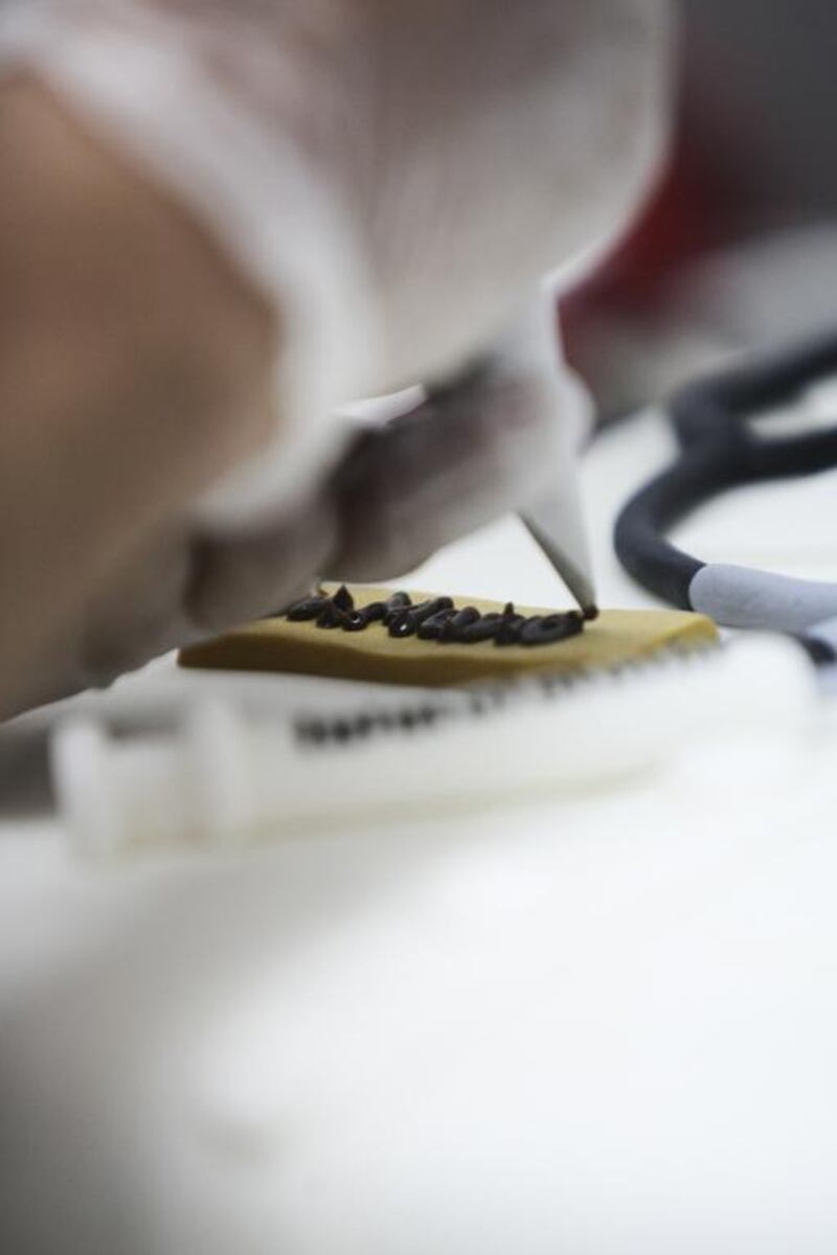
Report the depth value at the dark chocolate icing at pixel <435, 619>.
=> approximately 0.379 metres
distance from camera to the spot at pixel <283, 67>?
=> approximately 0.270 metres
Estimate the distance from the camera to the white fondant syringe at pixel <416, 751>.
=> approximately 0.301 metres
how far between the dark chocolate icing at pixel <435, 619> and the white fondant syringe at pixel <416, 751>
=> approximately 0.080 metres
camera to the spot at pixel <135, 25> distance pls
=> approximately 0.268 metres
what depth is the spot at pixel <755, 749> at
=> approximately 0.305 metres
